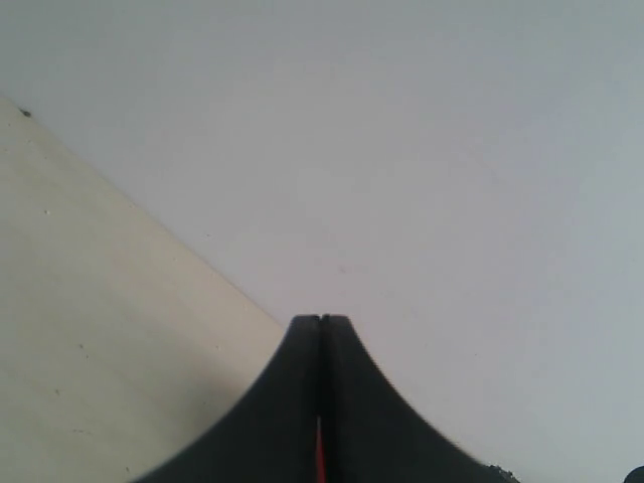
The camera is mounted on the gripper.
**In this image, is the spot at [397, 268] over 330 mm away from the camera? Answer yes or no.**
yes

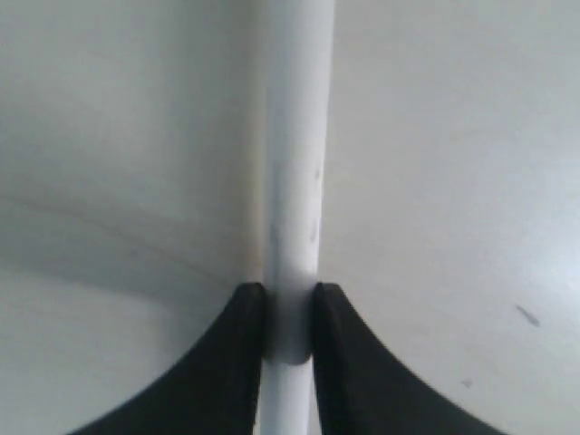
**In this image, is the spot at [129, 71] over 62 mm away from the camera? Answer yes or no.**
yes

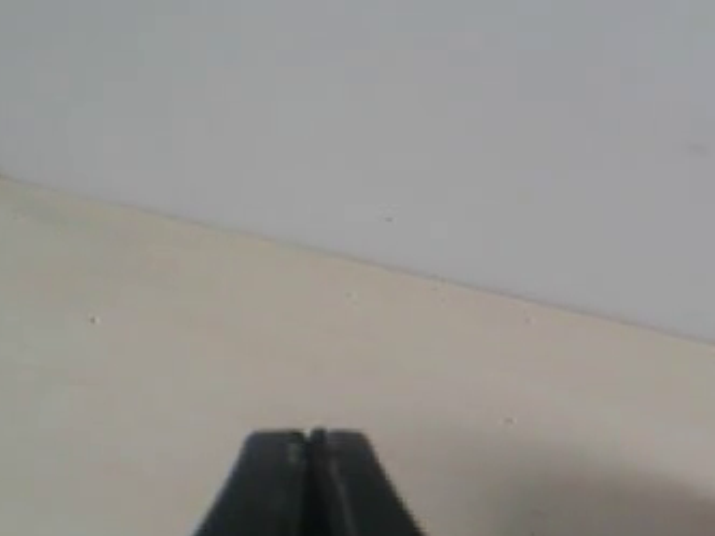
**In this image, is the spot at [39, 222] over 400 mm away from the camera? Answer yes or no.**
yes

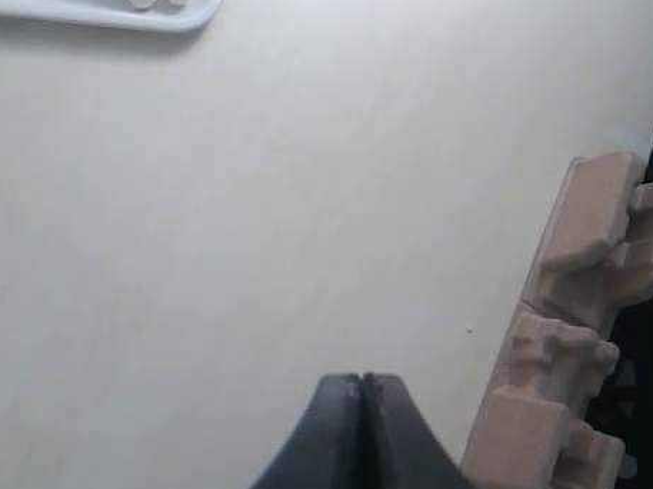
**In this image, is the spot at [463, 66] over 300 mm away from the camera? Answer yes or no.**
yes

